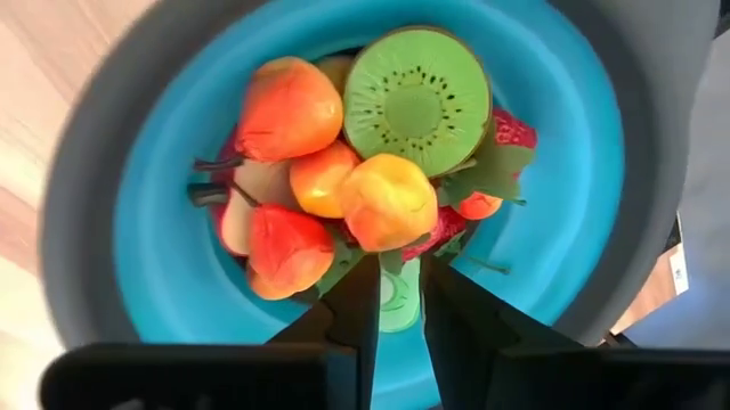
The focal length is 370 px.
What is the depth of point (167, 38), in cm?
7.7
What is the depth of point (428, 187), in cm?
11.8
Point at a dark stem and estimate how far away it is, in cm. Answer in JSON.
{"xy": [203, 165], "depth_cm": 12.1}
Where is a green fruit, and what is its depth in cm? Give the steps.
Pixel: (416, 87)
Endpoints: (348, 78), (489, 119)
Size in pixels = √((489 − 348)² + (119 − 78)²) = 147 px
Actual size ≈ 4.5 cm
Distance = focal length × actual size ÷ size in pixels = 370 × 4.5 ÷ 147 = 11.3 cm
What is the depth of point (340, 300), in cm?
7.5
